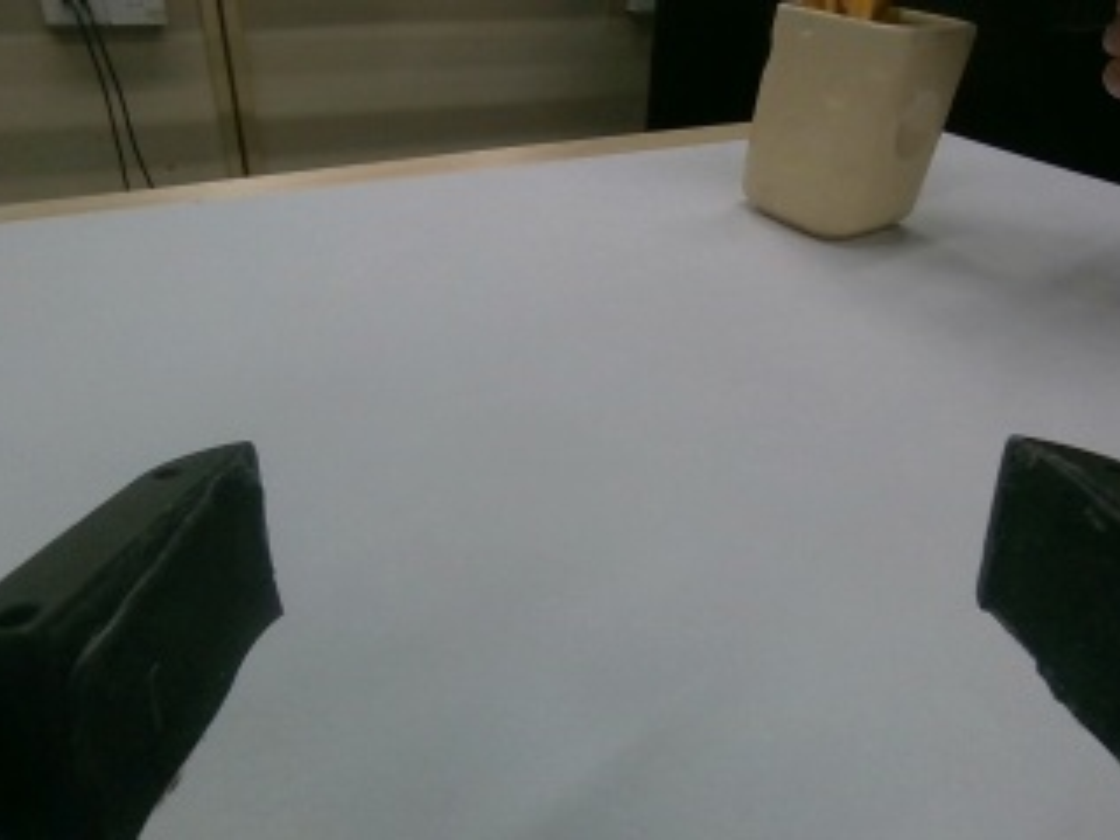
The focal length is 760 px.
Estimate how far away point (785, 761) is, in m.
0.17
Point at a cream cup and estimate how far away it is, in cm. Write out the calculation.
Location: (852, 113)
Opposite edges: (756, 97), (940, 139)
Apparent span = sqrt((940 - 756)^2 + (139 - 97)^2) = 189 px
Physical span: about 10.1 cm
Distance = focal length * physical span / apparent span = 760 * 10.1 / 189 = 40.6 cm
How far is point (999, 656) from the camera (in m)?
0.20
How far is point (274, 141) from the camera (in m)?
1.45
